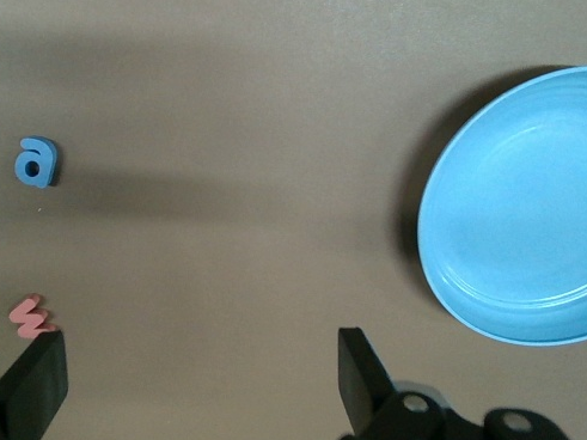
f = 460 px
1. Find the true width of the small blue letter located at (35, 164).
2.5 centimeters
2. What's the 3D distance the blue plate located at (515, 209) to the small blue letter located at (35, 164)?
33.5 centimeters
